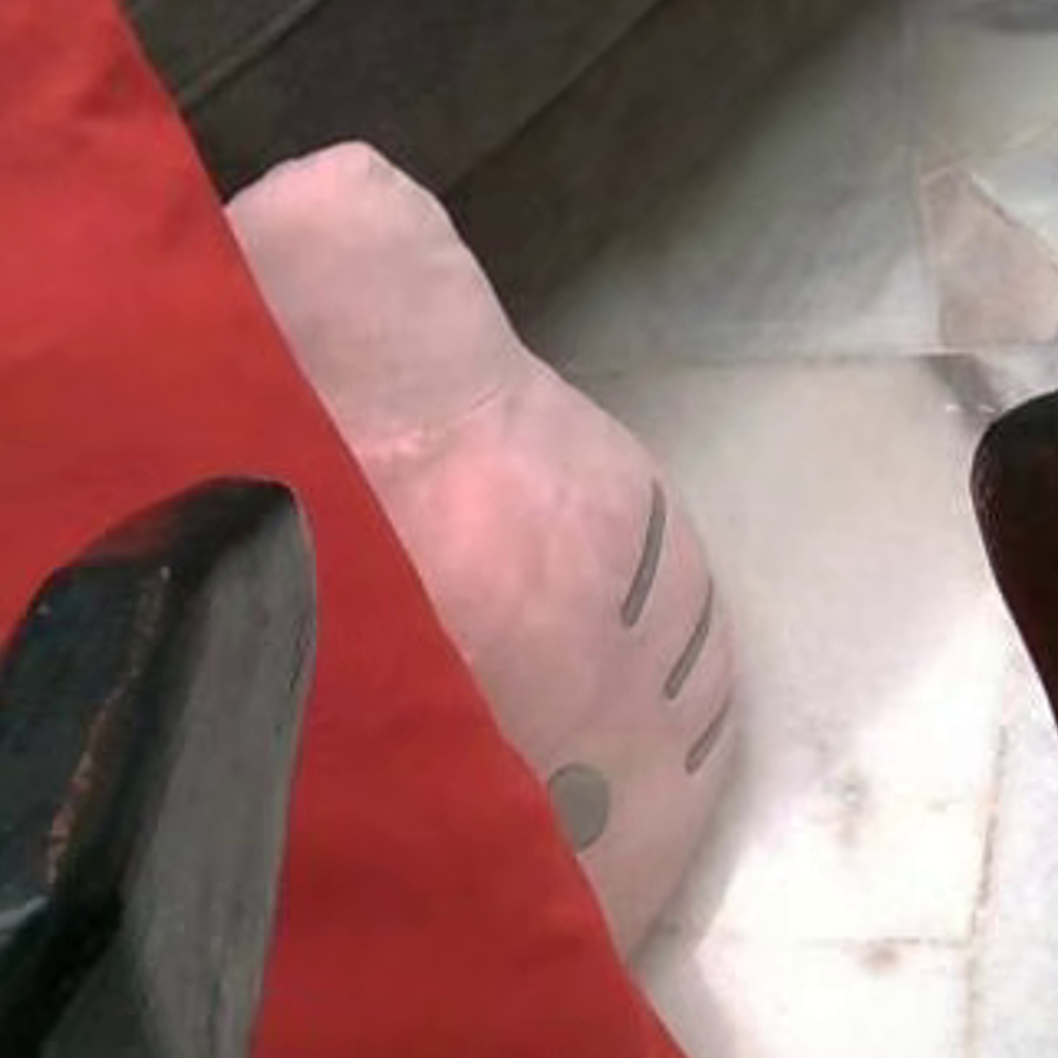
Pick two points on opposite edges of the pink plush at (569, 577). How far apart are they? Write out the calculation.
Actual size ≈ 32.1 cm
Opposite edges: (332, 145), (708, 830)
Apparent size = √((708 − 332)² + (830 − 145)²) = 781 px
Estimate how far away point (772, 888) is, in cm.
60.1
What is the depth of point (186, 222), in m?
0.320
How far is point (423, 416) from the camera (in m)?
0.469
